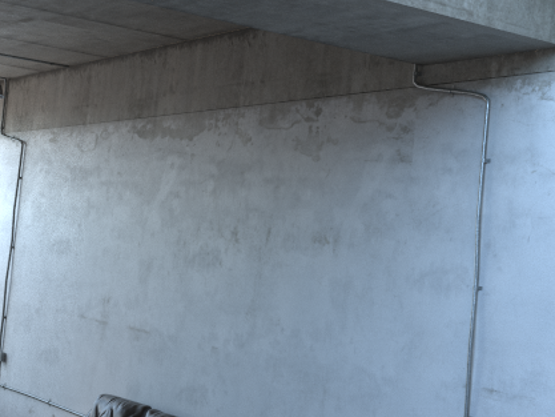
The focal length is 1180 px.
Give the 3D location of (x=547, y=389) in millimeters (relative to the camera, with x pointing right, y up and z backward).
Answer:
(1357, -906, -6118)

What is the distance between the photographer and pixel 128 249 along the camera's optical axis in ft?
32.2

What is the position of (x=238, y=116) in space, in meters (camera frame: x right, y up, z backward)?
(-0.29, 0.68, -8.68)

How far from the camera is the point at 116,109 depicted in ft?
33.7

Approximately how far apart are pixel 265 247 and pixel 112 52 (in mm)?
2938

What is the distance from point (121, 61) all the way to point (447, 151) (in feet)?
14.0

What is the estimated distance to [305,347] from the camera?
776 centimetres

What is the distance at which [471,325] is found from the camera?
6531 millimetres

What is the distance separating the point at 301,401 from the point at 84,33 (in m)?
3.62

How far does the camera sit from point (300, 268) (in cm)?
789

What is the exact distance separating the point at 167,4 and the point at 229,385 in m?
3.36

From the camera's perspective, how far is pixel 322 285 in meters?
7.68

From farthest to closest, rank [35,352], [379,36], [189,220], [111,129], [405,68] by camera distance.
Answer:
1. [35,352]
2. [111,129]
3. [189,220]
4. [405,68]
5. [379,36]

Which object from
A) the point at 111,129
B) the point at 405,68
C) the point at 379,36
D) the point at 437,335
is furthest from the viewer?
the point at 111,129

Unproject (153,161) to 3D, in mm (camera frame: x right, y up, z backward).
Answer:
(-1017, 382, -9642)

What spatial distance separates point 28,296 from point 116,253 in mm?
1769

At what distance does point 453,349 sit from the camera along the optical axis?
668cm

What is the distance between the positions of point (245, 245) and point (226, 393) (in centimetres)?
105

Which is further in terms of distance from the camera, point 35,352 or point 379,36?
point 35,352

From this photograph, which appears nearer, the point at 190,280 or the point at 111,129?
the point at 190,280

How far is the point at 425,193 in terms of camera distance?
22.9 ft

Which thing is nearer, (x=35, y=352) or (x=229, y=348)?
(x=229, y=348)

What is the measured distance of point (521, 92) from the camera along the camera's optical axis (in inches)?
254
